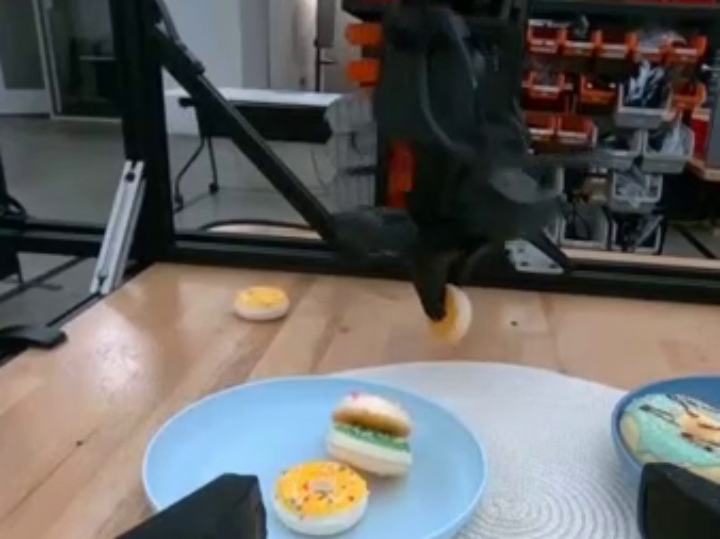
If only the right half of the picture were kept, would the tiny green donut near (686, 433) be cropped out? no
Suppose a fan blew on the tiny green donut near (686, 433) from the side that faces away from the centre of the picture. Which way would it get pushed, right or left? left
